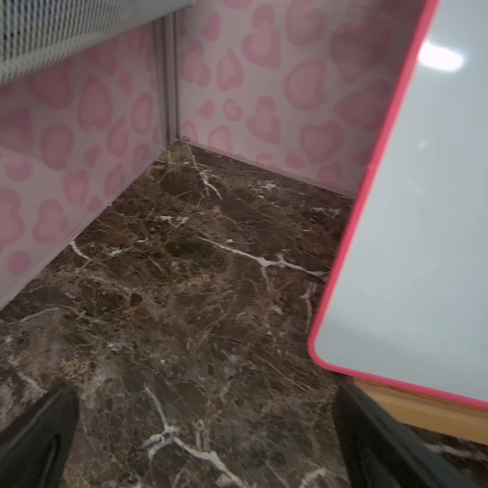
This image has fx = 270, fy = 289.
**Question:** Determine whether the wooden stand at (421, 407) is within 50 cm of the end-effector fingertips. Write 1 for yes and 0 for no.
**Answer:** 1

